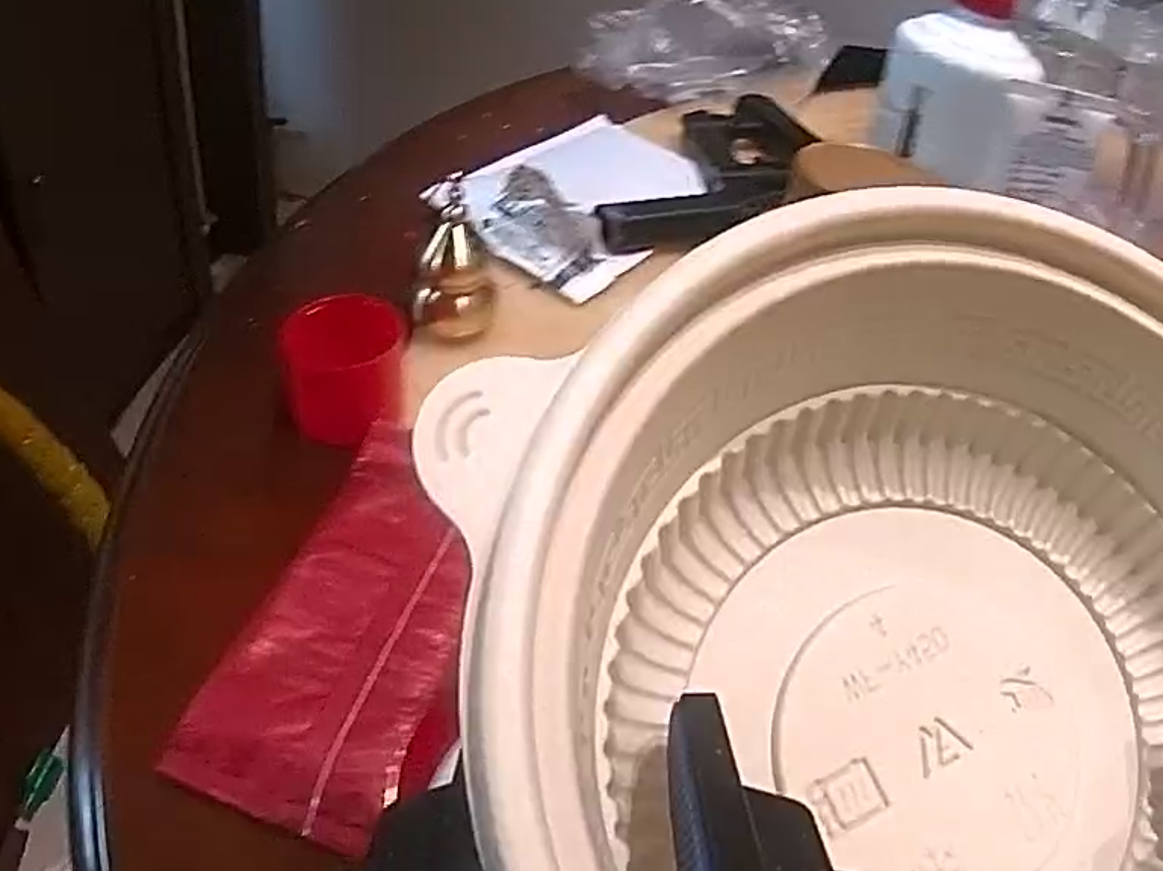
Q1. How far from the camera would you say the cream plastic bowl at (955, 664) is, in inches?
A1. 5.5 in.

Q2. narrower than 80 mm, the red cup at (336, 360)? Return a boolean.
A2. True

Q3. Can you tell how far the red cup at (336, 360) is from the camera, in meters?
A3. 0.393 m.

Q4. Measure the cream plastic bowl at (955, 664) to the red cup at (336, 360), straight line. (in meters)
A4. 0.315 m.

